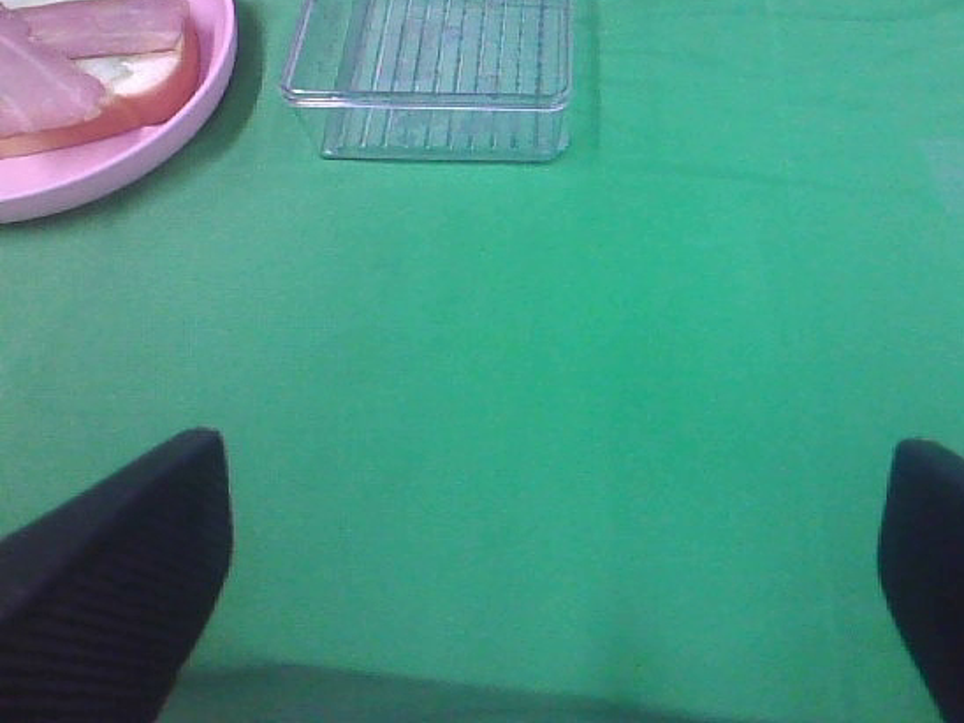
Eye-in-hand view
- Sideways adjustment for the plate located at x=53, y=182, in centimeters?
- left: 21.4 centimeters
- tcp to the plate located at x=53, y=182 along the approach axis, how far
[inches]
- approx. 10.8 inches
